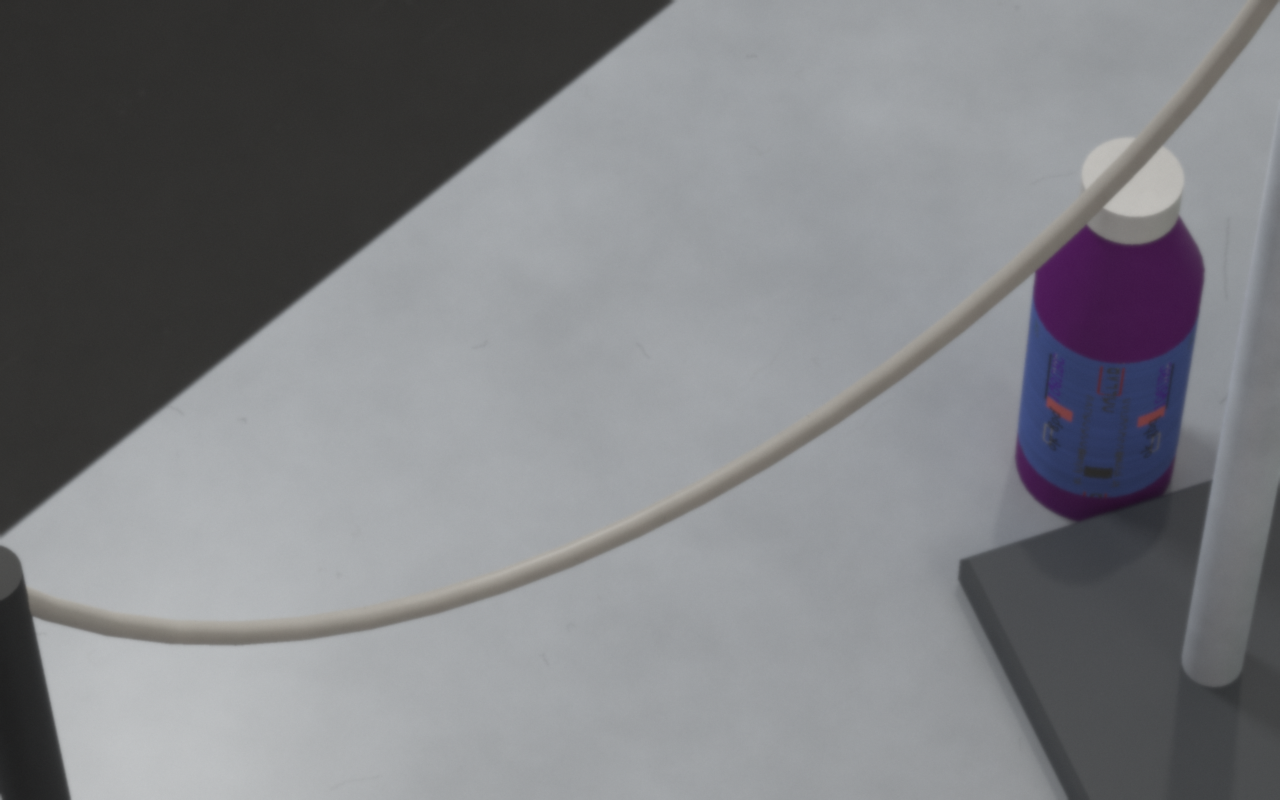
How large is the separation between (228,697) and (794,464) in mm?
197

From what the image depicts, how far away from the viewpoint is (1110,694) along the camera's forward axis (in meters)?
1.34

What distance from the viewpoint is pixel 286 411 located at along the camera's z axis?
1.42 metres

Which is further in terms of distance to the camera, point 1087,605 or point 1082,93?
point 1082,93

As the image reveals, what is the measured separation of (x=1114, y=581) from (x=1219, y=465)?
0.373ft

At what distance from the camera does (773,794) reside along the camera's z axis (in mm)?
1333

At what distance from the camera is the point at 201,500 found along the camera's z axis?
55.06 inches

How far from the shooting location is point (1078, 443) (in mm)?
1359

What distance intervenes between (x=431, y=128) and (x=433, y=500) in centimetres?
118.9

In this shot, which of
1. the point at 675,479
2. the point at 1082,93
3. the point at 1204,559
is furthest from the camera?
the point at 1082,93

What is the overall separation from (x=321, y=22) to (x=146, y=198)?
0.540 feet

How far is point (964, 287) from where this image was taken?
1.45 metres

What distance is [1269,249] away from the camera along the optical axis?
3.832ft

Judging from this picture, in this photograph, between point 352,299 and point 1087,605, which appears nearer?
point 1087,605

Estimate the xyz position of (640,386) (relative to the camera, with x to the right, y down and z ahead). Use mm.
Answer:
(0, -4, 1424)

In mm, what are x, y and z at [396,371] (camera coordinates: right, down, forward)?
(-79, -9, 1428)

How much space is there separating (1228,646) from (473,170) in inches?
12.58

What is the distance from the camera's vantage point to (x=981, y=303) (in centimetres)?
114.1

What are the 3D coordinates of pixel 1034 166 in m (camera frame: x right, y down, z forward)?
(0.133, -0.079, 1.478)

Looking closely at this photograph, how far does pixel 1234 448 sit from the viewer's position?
124.1 cm

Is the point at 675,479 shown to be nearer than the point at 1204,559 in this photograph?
No

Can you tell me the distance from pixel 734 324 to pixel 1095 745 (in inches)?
7.96

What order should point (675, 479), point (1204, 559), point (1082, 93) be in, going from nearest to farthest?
point (1204, 559) → point (675, 479) → point (1082, 93)
